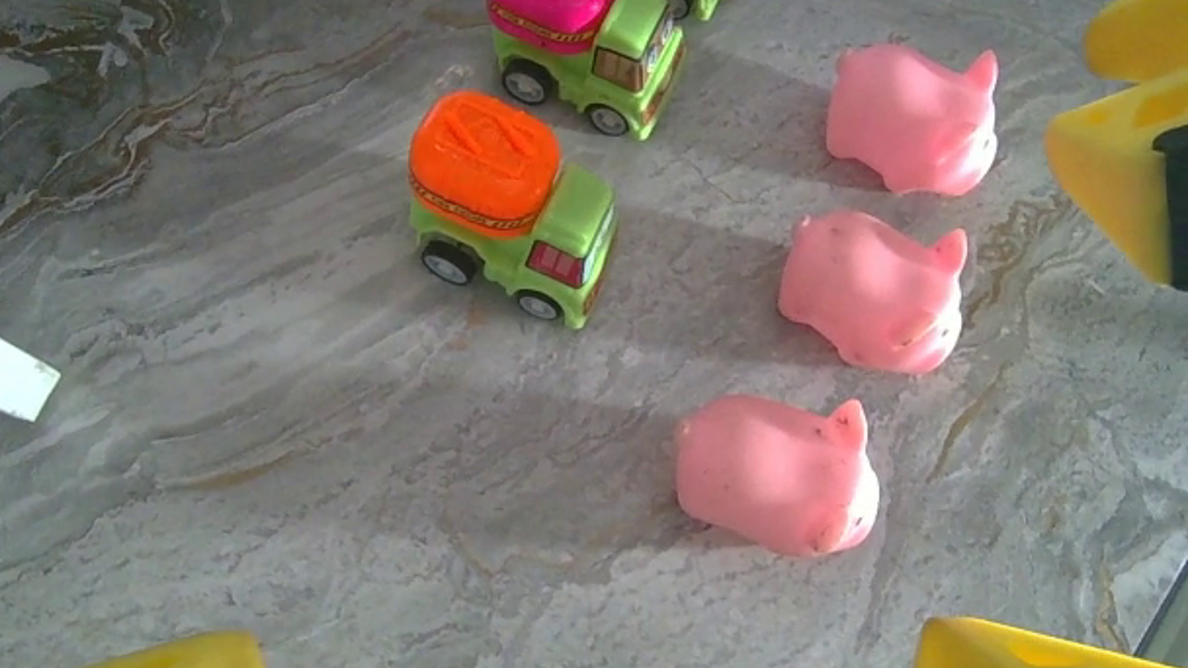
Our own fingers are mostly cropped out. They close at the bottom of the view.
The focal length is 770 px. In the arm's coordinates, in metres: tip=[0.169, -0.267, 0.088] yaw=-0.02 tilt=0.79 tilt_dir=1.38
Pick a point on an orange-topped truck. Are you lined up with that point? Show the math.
Orange-topped truck: pixel (509, 211)
Spot straight below the gripper: (526, 655)
Error right in the image ~ -0.009 m
Error up in the image ~ 0.085 m
Image right, in the arm's axes = (cos(yaw), sin(yaw)) = (cos(-0.02), sin(-0.02)) = (1.000, -0.020)
Image up, in the arm's axes = (-sin(yaw), cos(yaw)) = (0.020, 1.000)
Move = error right * image right + error up * image up = -0.009 * (1.000, -0.020) + 0.085 * (0.020, 1.000) = (-0.007, 0.085) m
New position = tip + move = (0.169, -0.267) + (-0.007, 0.085) = (0.162, -0.182) m
Distance to move = sqrt((-0.007)**2 + 0.085**2) = 0.085 m
Lined up (within 0.02 m)? 0.085 >= 0.02, so no
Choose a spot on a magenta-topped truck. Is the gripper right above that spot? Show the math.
Magenta-topped truck: pixel (587, 40)
Spot straight below the gripper: (526, 655)
Error right in the image ~ 0.009 m
Error up in the image ~ 0.135 m
Image right, in the arm's axes = (cos(yaw), sin(yaw)) = (cos(-0.02), sin(-0.02)) = (1.000, -0.020)
Image up, in the arm's axes = (-sin(yaw), cos(yaw)) = (0.020, 1.000)
Move = error right * image right + error up * image up = 0.009 * (1.000, -0.020) + 0.135 * (0.020, 1.000) = (0.012, 0.135) m
New position = tip + move = (0.169, -0.267) + (0.012, 0.135) = (0.181, -0.132) m
Distance to move = sqrt(0.012**2 + 0.135**2) = 0.136 m
Lined up (within 0.02 m)? 0.136 >= 0.02, so no
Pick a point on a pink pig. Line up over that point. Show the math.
Pink pig: pixel (772, 473)
Spot straight below the gripper: (526, 655)
Error right in the image ~ 0.047 m
Error up in the image ~ 0.035 m
Image right, in the arm's axes = (cos(yaw), sin(yaw)) = (cos(-0.02), sin(-0.02)) = (1.000, -0.020)
Image up, in the arm's axes = (-sin(yaw), cos(yaw)) = (0.020, 1.000)
Move = error right * image right + error up * image up = 0.047 * (1.000, -0.020) + 0.035 * (0.020, 1.000) = (0.048, 0.034) m
New position = tip + move = (0.169, -0.267) + (0.048, 0.034) = (0.217, -0.233) m
Distance to move = sqrt(0.048**2 + 0.034**2) = 0.059 m
Lined up to begin with (within 0.02 m)? 0.059 >= 0.02, so no
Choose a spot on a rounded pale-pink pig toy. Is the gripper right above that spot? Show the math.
Rounded pale-pink pig toy: pixel (882, 293)
Spot straight below the gripper: (526, 655)
Error right in the image ~ 0.076 m
Error up in the image ~ 0.076 m
Image right, in the arm's axes = (cos(yaw), sin(yaw)) = (cos(-0.02), sin(-0.02)) = (1.000, -0.020)
Image up, in the arm's axes = (-sin(yaw), cos(yaw)) = (0.020, 1.000)
Move = error right * image right + error up * image up = 0.076 * (1.000, -0.020) + 0.076 * (0.020, 1.000) = (0.078, 0.074) m
New position = tip + move = (0.169, -0.267) + (0.078, 0.074) = (0.247, -0.193) m
Distance to move = sqrt(0.078**2 + 0.074**2) = 0.108 m
Lined up (within 0.02 m)? 0.108 >= 0.02, so no
